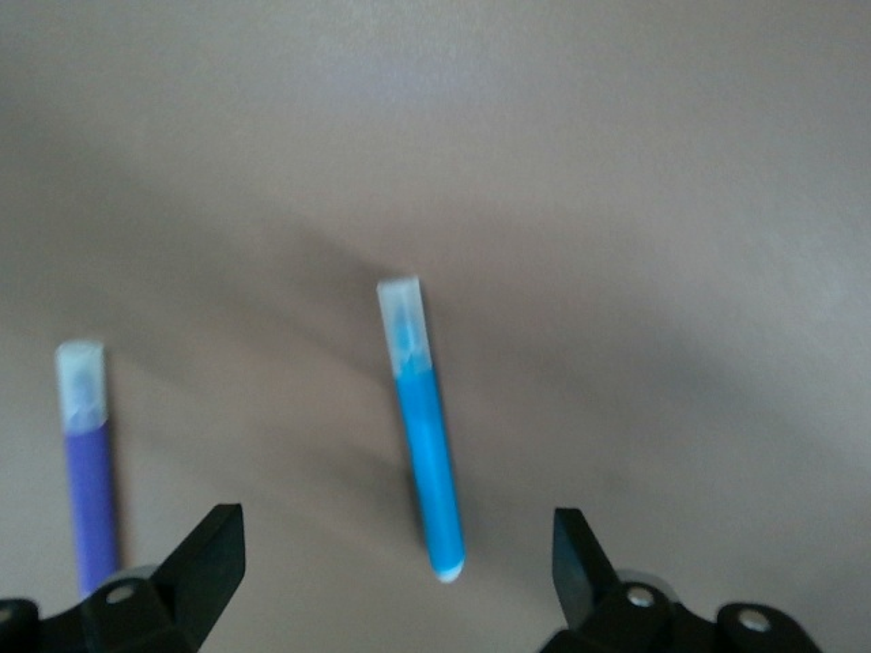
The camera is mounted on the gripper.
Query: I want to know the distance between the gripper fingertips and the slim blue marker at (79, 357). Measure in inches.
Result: 6.0
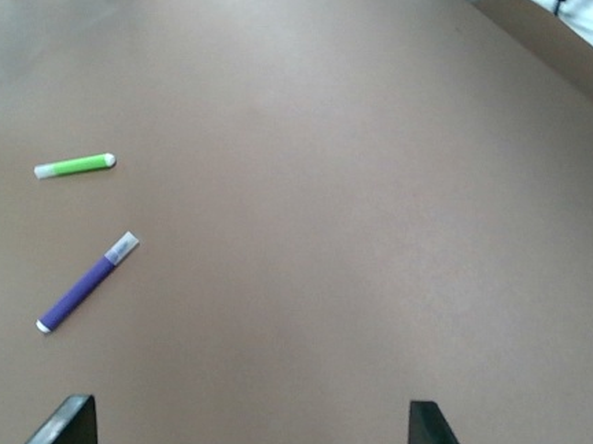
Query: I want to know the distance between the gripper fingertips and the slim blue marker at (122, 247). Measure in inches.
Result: 16.9
